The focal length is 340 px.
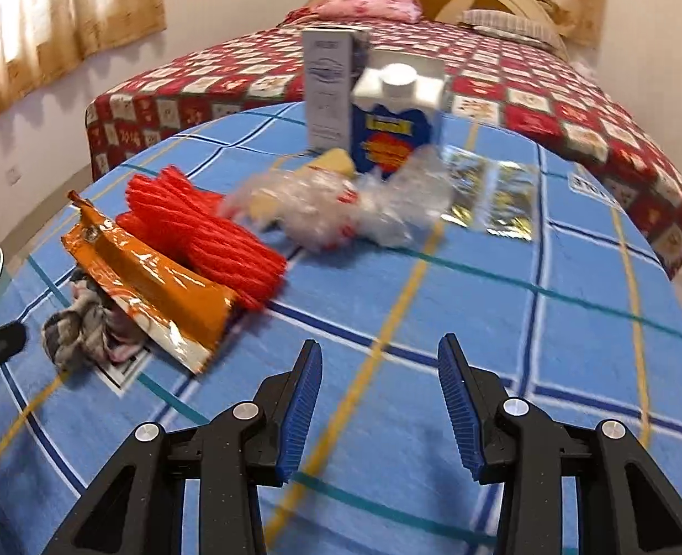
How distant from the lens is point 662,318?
0.536ft

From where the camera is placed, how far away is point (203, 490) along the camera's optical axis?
5.6 cm

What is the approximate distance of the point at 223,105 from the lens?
0.62 meters

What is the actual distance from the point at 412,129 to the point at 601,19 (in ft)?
8.29

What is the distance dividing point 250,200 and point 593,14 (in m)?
2.62

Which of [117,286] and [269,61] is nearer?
[117,286]

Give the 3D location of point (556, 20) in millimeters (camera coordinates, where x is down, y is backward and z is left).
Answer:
(-1722, -1447, -1399)

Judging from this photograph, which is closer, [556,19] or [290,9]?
[556,19]

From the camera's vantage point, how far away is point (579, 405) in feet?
0.45

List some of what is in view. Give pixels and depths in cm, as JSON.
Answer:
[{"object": "orange wrapper", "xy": [160, 285], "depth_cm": 16.9}]

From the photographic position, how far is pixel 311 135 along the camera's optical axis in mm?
329

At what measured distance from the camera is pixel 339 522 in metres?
0.12

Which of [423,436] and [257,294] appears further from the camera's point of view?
[257,294]

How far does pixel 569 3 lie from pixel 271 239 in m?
2.57

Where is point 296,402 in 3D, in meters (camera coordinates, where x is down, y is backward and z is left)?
(0.035, -0.090, 0.013)

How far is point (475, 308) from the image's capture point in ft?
0.63

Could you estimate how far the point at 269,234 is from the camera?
248 millimetres

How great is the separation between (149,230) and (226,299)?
0.07 m
